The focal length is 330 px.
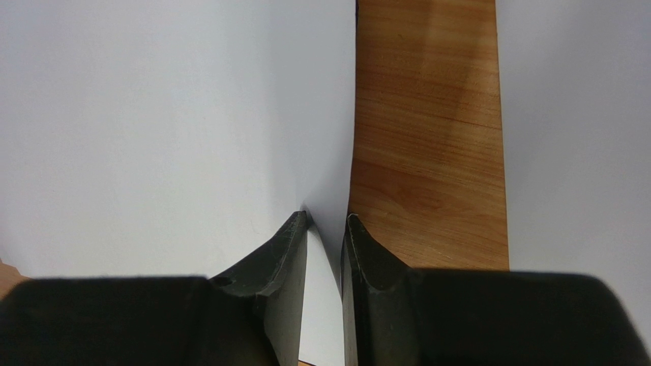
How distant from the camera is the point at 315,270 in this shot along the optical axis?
171mm

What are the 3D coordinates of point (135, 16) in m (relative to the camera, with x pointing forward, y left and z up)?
(0.142, 0.081, 0.073)

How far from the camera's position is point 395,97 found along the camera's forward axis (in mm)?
121

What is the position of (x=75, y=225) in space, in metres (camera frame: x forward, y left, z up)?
(0.233, 0.176, -0.031)

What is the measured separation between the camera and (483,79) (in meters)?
0.109

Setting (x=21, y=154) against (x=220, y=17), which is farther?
(x=21, y=154)

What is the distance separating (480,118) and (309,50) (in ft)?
0.218

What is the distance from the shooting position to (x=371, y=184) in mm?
140

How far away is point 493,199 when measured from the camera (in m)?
0.125

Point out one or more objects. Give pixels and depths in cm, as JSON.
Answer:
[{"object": "top sheet", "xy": [153, 115], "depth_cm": 16.3}]

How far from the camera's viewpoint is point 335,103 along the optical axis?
5.07 inches

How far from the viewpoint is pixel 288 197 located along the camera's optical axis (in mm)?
157

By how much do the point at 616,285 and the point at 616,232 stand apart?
24 millimetres

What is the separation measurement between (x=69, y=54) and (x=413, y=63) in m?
0.169

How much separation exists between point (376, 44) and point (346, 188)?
0.060 meters

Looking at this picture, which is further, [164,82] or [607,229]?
[164,82]

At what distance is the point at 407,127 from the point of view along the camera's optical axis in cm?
12.4

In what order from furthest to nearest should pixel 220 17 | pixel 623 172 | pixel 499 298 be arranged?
pixel 220 17, pixel 623 172, pixel 499 298
